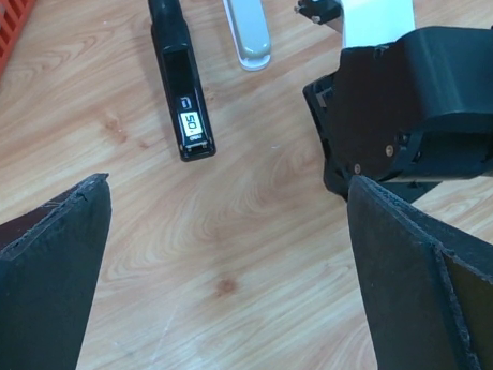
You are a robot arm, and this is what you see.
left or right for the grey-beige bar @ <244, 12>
Right.
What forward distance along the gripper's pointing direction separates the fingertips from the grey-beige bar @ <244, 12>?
26.3 cm.
